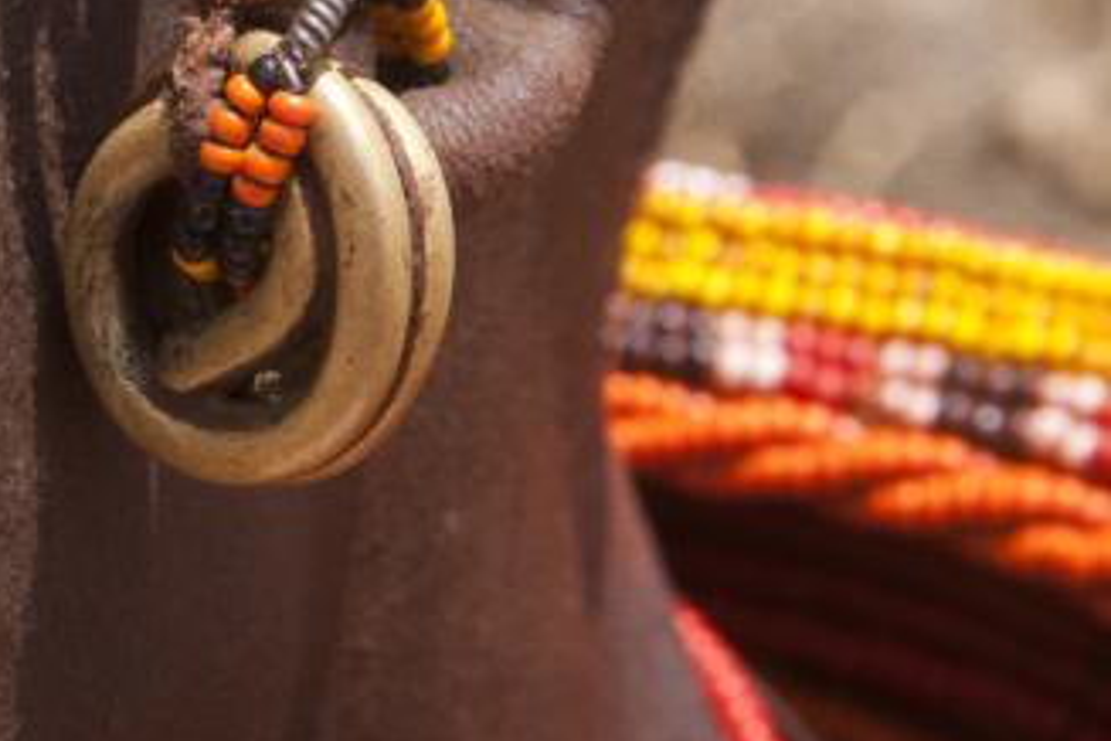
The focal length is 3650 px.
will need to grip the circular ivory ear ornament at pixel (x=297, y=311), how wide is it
approximately 2.7 cm

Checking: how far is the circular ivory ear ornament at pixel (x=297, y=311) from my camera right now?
approximately 24.2 cm

